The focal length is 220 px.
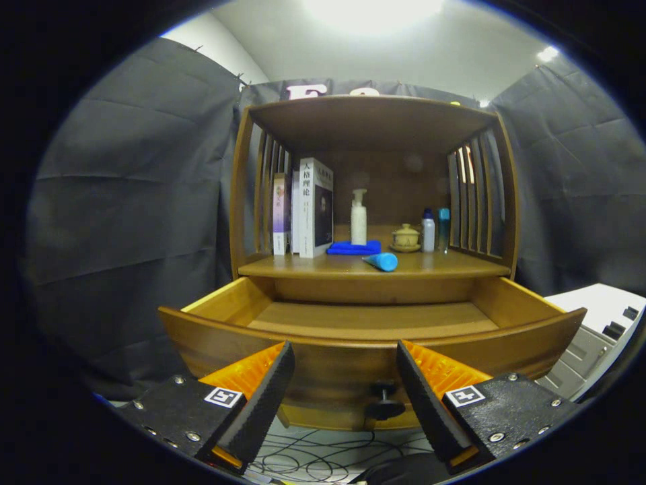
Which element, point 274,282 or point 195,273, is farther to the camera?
point 195,273

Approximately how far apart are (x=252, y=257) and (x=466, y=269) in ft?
1.426

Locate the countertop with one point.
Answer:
(445, 264)

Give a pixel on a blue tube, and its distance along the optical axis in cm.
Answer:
[382, 261], 36.8 cm

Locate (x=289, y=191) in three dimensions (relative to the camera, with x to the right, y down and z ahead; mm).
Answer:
(-93, -159, 584)

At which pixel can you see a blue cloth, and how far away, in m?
[353, 248], 0.567 m

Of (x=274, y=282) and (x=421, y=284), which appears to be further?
(x=274, y=282)

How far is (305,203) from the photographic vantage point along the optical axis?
52.0 centimetres

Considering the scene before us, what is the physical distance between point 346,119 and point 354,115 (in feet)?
0.086

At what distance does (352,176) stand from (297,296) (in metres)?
0.471

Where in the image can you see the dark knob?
[384,401]

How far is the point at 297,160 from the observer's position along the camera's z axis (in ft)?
2.348

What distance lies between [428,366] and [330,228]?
22.77 inches

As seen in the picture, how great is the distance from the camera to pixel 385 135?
534 mm

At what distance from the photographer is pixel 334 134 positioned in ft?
1.810

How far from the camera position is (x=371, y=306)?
0.464 metres

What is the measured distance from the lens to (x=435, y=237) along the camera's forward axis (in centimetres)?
61.7

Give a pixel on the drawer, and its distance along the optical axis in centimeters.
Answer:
(371,316), 41.4 centimeters

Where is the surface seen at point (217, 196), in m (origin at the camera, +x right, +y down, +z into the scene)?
(-0.541, -0.270, 1.006)

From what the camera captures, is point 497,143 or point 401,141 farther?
point 401,141

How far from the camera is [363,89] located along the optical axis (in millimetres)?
1192

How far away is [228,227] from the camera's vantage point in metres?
1.022
